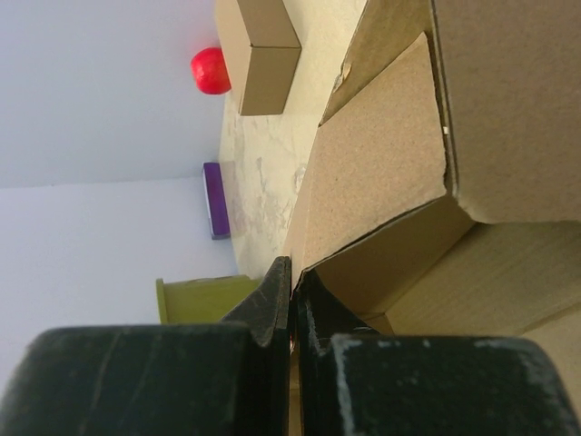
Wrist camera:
1. How far does the spot at pixel [234, 22] lie from the point of view of this shot? Measure in meters. No need to be exact.
0.38 m
2. Compute the norm of the vector from the spot at pixel [475, 110] to the spot at pixel [34, 86]. Measure in meters. No need to be exact.
0.75 m
3. depth of the spot at pixel [478, 326]
Measure in meters. No need to be exact.
0.18 m
4. How far does the spot at pixel [123, 396] lie from the point of view of this shot? Measure in meters. No need to be exact.
0.03 m
5. Estimate depth: the spot at pixel [385, 344]. Measure in meters. No need to be exact.
0.03 m
6. In terms of distance to the camera, which is greater: the spot at pixel [34, 86] or the spot at pixel [475, 110]?
the spot at pixel [34, 86]
7. What is the direct line distance between the spot at pixel [123, 396] and the spot at pixel [262, 120]? Measure in meters. No need to be exact.
0.50 m
8. What's the spatial distance between the spot at pixel [478, 326] and the spot at pixel [385, 344]? Measure in meters. No need to be exact.
0.18 m
